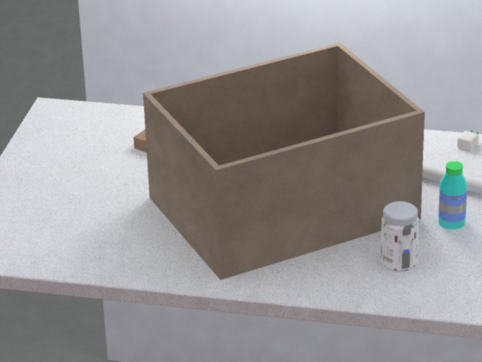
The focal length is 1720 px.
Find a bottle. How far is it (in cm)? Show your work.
Pixel: (453, 197)
Endpoints: (451, 229), (454, 161)
Size in the image = √((454 - 451)² + (229 - 161)²) = 68 px
True size ≈ 12.5 cm
Depth = focal length × true size / size in the image = 1720 × 12.5 / 68 = 316.2 cm
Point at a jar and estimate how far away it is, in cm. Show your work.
Pixel: (400, 236)
Endpoints: (399, 201), (399, 271)
Size in the image = 271 - 201 = 70 px
True size ≈ 11.9 cm
Depth = focal length × true size / size in the image = 1720 × 11.9 / 70 = 292.4 cm
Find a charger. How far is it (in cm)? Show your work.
Pixel: (468, 140)
Endpoints: (468, 131), (468, 151)
Size in the image = 151 - 131 = 20 px
True size ≈ 3.9 cm
Depth = focal length × true size / size in the image = 1720 × 3.9 / 20 = 335.4 cm
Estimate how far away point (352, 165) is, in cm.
294.8
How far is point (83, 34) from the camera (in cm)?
380.1
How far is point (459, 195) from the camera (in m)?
3.014
